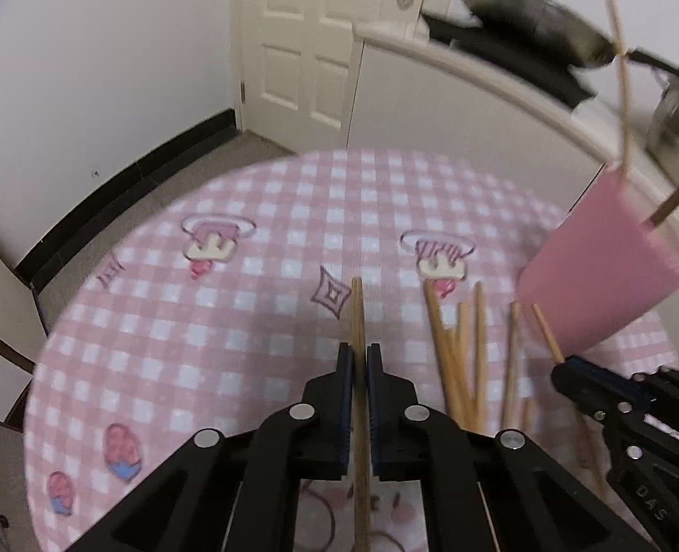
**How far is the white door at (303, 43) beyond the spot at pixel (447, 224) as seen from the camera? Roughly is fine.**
Estimated 704 millimeters.

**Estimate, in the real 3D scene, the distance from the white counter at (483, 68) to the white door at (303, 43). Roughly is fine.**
Roughly 927 millimeters.

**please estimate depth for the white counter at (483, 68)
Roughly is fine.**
That's 303 millimeters.

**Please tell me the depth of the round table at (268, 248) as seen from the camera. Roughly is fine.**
It's roughly 192 millimeters from the lens.

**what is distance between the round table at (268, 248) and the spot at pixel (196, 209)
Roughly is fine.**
Around 69 millimeters, point to point.

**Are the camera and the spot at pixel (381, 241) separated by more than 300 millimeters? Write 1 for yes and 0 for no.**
0

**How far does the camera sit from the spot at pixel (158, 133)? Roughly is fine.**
The camera is 1152 millimeters from the spot at pixel (158, 133).

